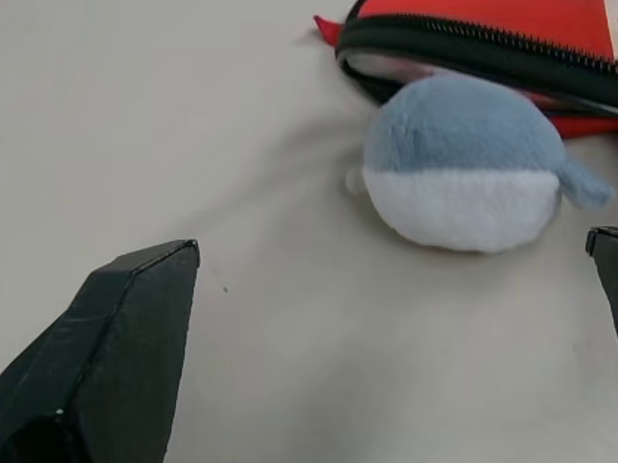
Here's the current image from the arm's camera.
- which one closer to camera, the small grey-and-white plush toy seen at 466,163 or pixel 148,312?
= pixel 148,312
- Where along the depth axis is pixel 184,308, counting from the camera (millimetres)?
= 99
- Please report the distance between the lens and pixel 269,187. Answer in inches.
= 9.7
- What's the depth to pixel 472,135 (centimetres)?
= 18.3
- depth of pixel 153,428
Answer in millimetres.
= 81
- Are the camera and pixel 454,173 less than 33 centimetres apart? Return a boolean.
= True
